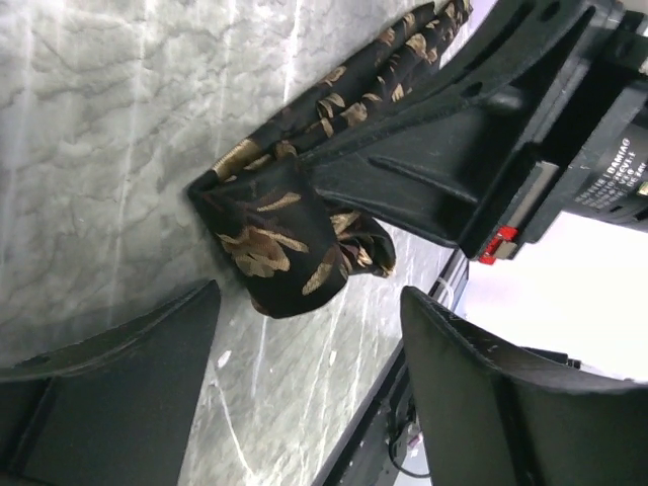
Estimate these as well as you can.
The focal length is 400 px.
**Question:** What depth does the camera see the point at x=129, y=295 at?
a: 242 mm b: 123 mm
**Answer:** b

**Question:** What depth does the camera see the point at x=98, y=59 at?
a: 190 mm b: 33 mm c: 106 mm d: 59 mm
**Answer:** c

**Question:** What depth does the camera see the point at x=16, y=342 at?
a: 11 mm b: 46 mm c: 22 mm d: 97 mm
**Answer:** d

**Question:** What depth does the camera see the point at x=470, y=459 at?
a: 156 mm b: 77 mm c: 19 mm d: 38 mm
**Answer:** b

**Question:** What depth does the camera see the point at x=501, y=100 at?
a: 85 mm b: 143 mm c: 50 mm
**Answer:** b

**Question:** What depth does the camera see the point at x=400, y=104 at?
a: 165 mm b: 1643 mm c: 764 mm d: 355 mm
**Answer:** a

